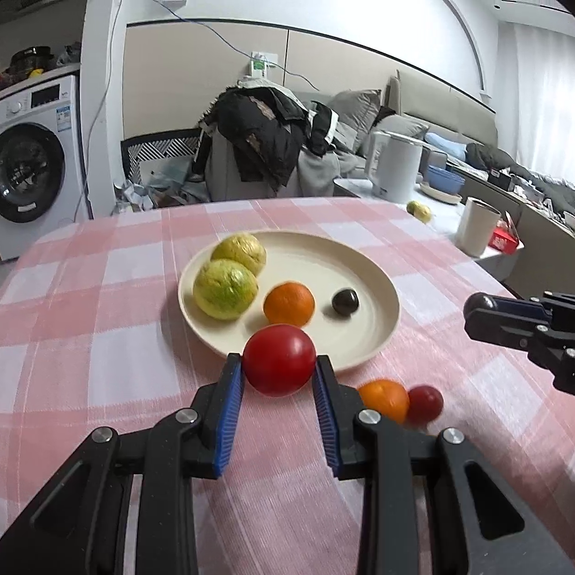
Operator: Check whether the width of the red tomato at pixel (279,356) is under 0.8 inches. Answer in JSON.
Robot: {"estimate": false}
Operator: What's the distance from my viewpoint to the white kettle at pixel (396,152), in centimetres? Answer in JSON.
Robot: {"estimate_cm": 75.7}
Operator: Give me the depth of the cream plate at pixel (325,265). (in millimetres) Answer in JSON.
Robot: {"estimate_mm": 316}
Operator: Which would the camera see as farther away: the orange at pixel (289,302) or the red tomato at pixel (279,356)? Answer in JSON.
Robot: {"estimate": "orange"}
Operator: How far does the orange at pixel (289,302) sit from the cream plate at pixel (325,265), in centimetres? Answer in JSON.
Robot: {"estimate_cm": 11.5}
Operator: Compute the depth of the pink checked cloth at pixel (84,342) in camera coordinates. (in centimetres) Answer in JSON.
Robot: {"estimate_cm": 20.2}
